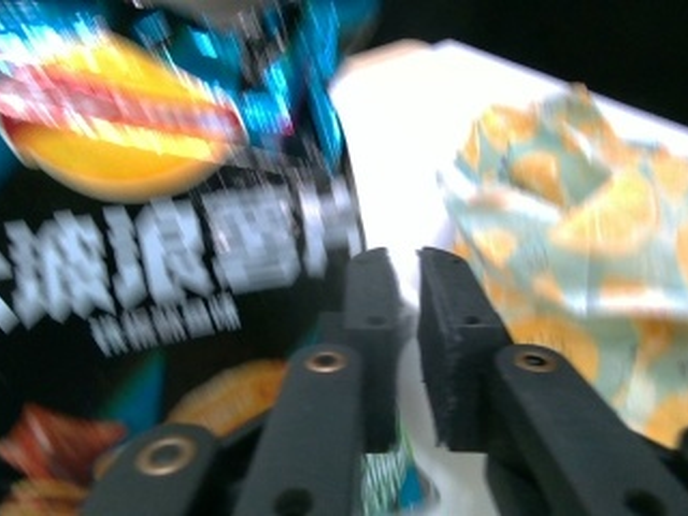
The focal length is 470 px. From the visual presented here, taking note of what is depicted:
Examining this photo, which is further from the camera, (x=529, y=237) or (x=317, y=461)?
(x=529, y=237)

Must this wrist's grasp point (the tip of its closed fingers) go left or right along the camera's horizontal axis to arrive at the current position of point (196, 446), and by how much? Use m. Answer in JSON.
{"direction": "left", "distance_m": 0.032}

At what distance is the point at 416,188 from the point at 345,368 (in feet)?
0.946

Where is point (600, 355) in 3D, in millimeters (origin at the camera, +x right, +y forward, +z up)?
(110, 195, -42)

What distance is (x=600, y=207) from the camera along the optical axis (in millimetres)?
184

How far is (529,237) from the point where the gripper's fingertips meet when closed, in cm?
10.1

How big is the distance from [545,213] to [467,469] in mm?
114

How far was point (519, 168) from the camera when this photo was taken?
0.685 feet

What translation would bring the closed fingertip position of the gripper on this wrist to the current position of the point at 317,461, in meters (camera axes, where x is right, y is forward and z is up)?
(-0.016, -0.060, -0.016)

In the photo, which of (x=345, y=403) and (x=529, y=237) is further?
(x=529, y=237)

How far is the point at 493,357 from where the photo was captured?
0.074 metres

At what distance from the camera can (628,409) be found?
18.2 centimetres

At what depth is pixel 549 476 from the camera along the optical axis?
0.175ft

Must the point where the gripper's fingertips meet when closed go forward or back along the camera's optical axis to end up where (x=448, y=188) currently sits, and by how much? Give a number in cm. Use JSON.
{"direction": "forward", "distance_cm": 9.4}

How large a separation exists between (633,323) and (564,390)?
156mm

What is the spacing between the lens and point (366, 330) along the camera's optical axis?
0.268ft

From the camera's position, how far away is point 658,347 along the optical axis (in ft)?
0.616

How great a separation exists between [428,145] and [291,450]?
0.366 metres

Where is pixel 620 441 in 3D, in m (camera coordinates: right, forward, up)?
(0.033, 0.054, -0.022)

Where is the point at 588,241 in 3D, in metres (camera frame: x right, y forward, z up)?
(0.097, 0.182, 0.006)

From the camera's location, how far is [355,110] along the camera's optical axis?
42.4cm

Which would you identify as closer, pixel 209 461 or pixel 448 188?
pixel 209 461

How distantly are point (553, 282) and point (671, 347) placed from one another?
5.6 cm

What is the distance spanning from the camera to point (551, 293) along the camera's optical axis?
187 mm

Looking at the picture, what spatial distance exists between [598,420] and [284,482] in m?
0.040
